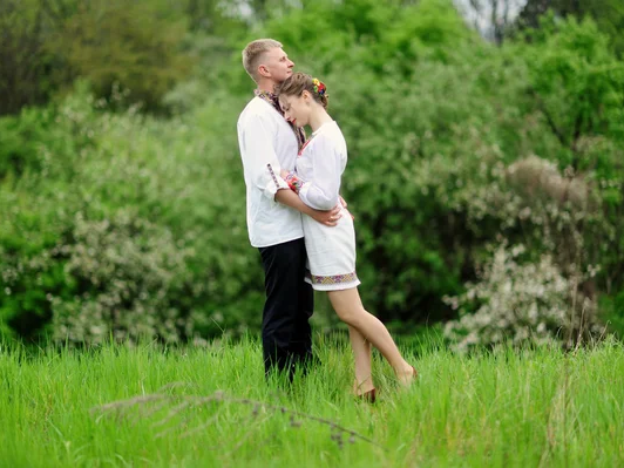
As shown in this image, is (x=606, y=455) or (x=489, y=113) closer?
(x=606, y=455)

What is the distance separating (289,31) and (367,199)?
12262 mm

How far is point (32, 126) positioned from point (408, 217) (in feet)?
33.8

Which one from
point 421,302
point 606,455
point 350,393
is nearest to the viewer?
point 606,455

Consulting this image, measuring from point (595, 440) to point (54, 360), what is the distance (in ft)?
13.0

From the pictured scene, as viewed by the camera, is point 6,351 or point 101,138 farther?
point 101,138

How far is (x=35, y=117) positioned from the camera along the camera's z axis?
37.9m

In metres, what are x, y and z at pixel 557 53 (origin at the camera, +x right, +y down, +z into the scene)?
(4.25, -3.12, 27.81)

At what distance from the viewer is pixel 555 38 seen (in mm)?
28917

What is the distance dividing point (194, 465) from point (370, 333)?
243 centimetres

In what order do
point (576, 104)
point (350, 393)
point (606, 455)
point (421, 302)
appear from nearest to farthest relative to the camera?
point (606, 455) → point (350, 393) → point (576, 104) → point (421, 302)

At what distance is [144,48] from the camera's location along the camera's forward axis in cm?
5975

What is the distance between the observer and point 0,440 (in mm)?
6949

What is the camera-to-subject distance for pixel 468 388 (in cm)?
757

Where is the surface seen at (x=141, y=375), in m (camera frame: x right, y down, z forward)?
(-0.94, 0.78, 8.83)

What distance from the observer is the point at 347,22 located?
142ft

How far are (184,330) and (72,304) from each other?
4.23m

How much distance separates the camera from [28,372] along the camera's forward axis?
8991mm

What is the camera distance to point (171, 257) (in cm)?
2984

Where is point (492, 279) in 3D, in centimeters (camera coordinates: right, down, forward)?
(309, 79, 2764)

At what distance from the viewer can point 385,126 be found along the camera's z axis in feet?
99.1

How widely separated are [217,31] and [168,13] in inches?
125

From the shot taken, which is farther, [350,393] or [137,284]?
[137,284]
